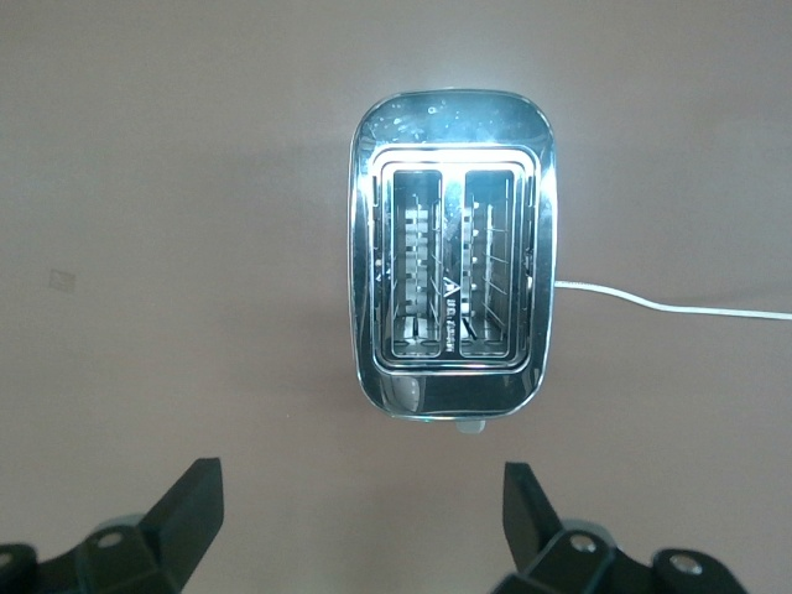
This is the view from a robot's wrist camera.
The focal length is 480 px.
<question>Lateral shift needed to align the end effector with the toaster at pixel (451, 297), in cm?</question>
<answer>right: 5.3</answer>
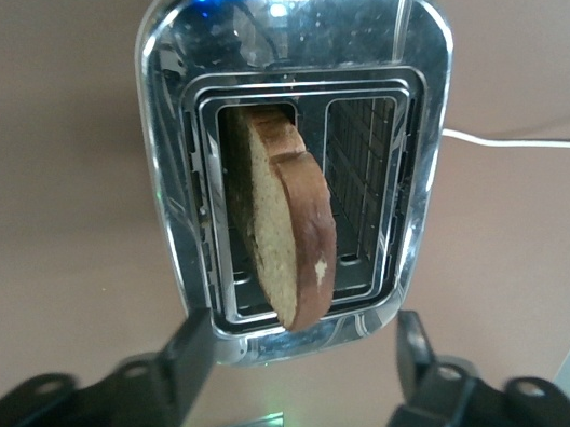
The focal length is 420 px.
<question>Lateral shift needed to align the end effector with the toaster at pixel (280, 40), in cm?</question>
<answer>left: 1.3</answer>
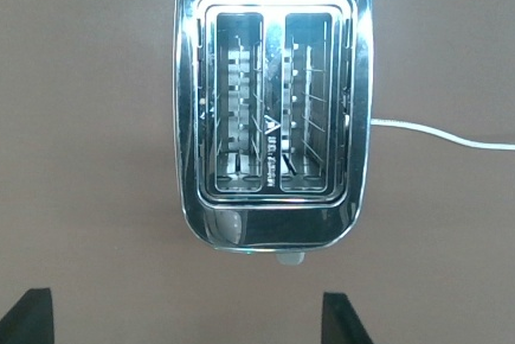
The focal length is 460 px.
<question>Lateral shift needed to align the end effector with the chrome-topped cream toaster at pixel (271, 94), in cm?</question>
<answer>right: 5.2</answer>
